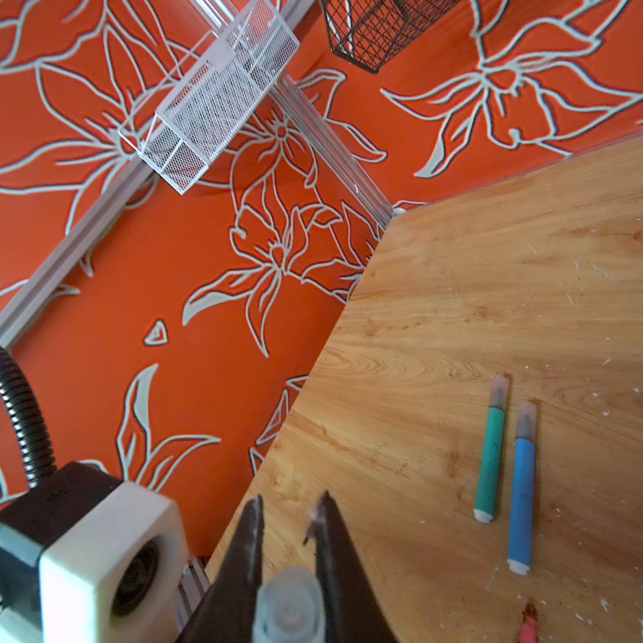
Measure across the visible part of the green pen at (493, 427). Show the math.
True size ≈ 13.4 cm
Edges: (483, 522), (500, 375)
Size in pixels = √((500 - 483)² + (522 - 375)²) = 148 px
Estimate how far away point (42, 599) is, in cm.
9.2
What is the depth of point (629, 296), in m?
0.335
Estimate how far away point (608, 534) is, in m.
0.255
